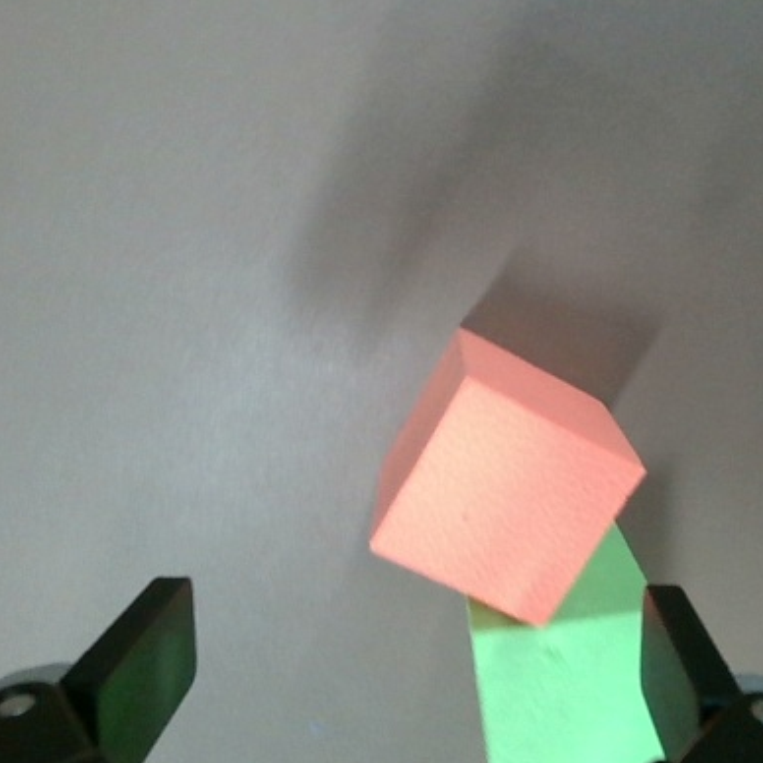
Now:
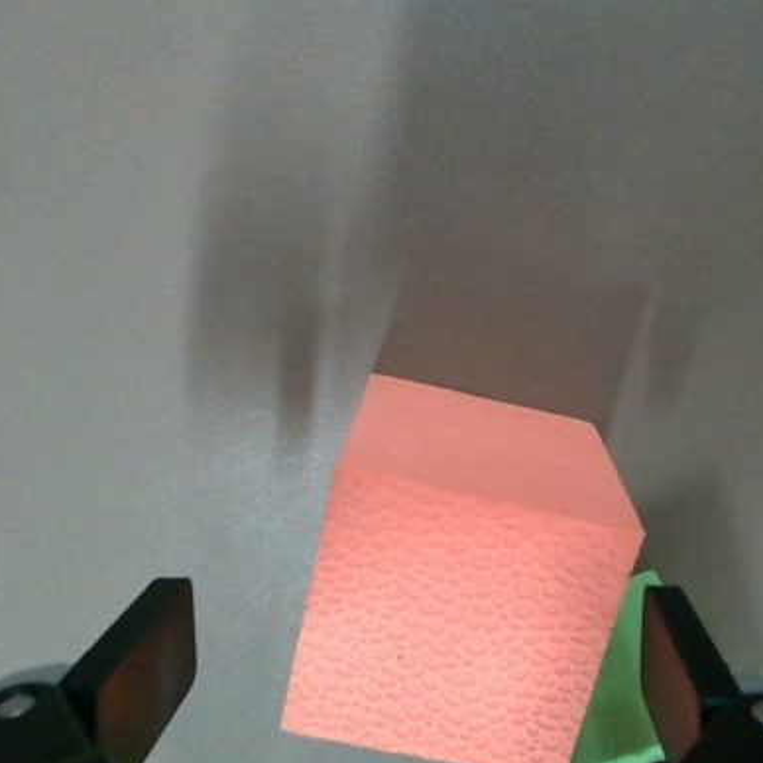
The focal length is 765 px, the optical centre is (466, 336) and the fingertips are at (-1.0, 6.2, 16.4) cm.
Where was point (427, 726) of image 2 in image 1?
[467, 568]
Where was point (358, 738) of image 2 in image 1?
[419, 566]
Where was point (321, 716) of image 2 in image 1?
[400, 547]
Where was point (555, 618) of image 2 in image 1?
[573, 512]
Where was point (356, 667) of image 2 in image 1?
[433, 515]
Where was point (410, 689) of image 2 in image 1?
[464, 540]
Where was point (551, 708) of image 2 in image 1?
[551, 573]
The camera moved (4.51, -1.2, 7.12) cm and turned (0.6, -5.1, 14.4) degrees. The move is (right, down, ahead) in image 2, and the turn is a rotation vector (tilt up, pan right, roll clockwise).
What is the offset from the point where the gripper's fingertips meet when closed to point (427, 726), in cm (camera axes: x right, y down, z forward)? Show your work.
Same point in image 1: (467, 568)
Lens distortion: small
Corrected for the turn = (467, 568) rotated by (-0.6, 5.1, -14.4) degrees = (594, 562)
Disparity in x = 594 - 427 = 167 px
Pixels from centre = 594 - 466 = 128 px
Depth = (focal length · move right - pixels from centre · move ahead) / disparity = (765 · 4.51 - 128 · 7.12) / 167 = (3450.15 - 911.36) / 167 = 2538.79 / 167 = 15.2 cm
Right of the camera = (x - centre x) · depth / focal length = (427 - 466) · 15.2 / 765 = -0.8 cm
Down from the camera = (y - centre y) · depth / focal length = (726 - 336) · 15.2 / 765 = 7.7 cm
Offset = (right, down, depth) - fingertips = (-0.8, 7.7, 15.2) - (-1.0, 6.2, 16.4) = (0.2, 1.5, -1.2) cm
Is that point where the fingertips would close? maybe
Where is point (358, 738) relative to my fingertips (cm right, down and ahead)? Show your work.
Same point in image 1: (419, 566)
Lens distortion: small
Corrected for the turn = (419, 566) rotated by (-0.6, 5.1, -14.4) degrees = (546, 571)
Disparity in x = 546 - 358 = 188 px
Pixels from centre = 546 - 466 = 80 px
Depth = (focal length · move right - pixels from centre · move ahead) / disparity = (765 · 4.51 - 80 · 7.12) / 188 = (3450.15 - 569.6) / 188 = 2880.55 / 188 = 15.3 cm
Right of the camera = (x - centre x) · depth / focal length = (358 - 466) · 15.3 / 765 = -2.2 cm
Down from the camera = (y - centre y) · depth / focal length = (738 - 336) · 15.3 / 765 = 8.0 cm
Offset = (right, down, depth) - fingertips = (-2.2, 8.0, 15.3) - (-1.0, 6.2, 16.4) = (-1.2, 1.8, -1.1) cm
Is that point where the fingertips would close? maybe
